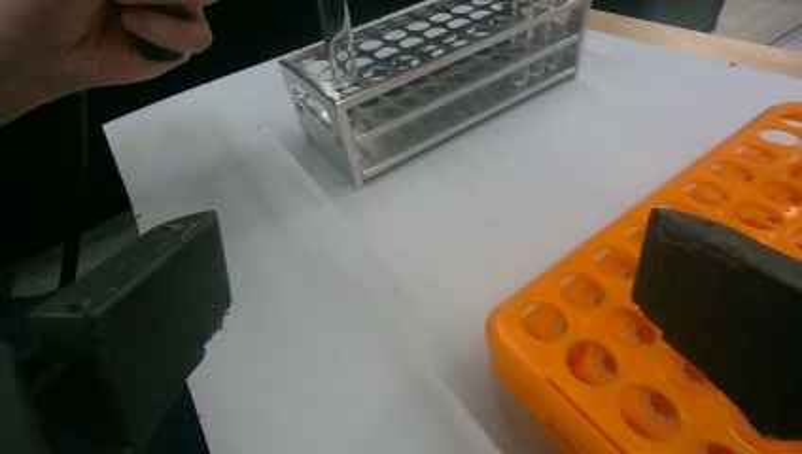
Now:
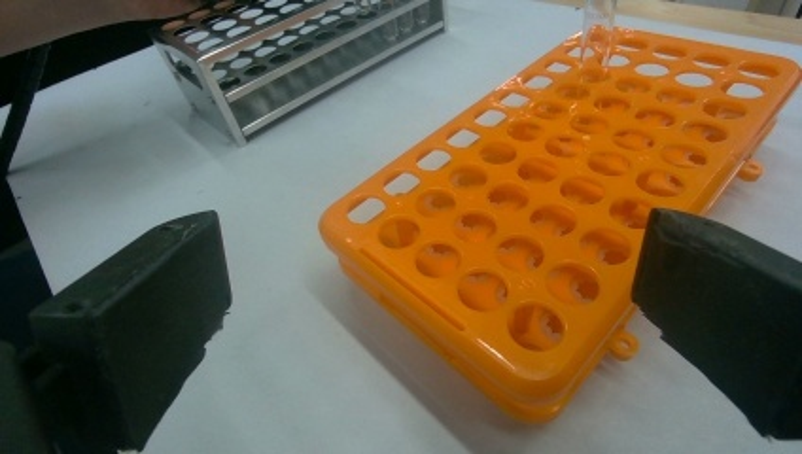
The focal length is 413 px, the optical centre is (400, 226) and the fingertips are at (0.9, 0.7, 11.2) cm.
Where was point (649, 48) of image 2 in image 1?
out of view
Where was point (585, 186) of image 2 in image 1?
out of view
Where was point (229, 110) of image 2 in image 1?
[356, 153]
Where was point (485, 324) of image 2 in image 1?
out of view
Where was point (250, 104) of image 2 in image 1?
[374, 147]
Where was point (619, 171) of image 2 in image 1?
out of view
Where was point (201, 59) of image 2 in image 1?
[340, 102]
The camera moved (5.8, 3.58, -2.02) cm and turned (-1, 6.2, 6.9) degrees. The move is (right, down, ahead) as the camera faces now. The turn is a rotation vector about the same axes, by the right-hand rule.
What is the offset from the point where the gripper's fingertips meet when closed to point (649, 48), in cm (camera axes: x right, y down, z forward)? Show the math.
Same point in image 1: out of view, so can't triangulate
Depth ≈ 24.9 cm
Right of the camera ≈ 15.2 cm
Down from the camera ≈ -10.9 cm
Offset = (right, down, depth) - fingertips = (15.2, -10.9, 24.9) - (0.9, 0.7, 11.2) = (14.3, -11.6, 13.7) cm
If I closed now, would that point be between the fingertips? no
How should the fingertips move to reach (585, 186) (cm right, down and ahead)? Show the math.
Same point in image 1: out of view, so can't triangulate
Depth ≈ 18.0 cm
Right of the camera = (x - centre x) * depth / focal length = (585 - 400) * 18.0 / 413 = 8.1 cm
Down from the camera = (y - centre y) * depth / focal length = (186 - 226) * 18.0 / 413 = -1.7 cm
Offset = (right, down, depth) - fingertips = (8.1, -1.7, 18.0) - (0.9, 0.7, 11.2) = (7.2, -2.4, 6.8) cm
If I closed now, would that point be between the fingertips? no
